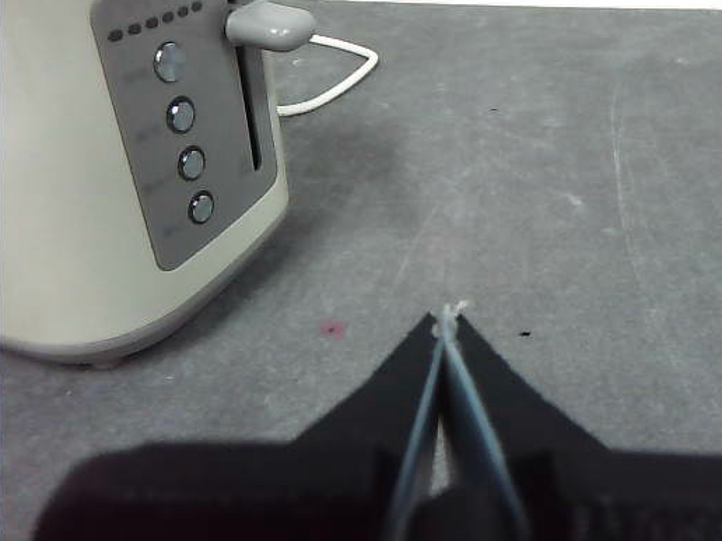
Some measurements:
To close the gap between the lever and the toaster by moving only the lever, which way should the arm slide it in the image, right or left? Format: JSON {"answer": "left"}
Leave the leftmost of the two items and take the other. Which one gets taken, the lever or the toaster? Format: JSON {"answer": "the lever"}
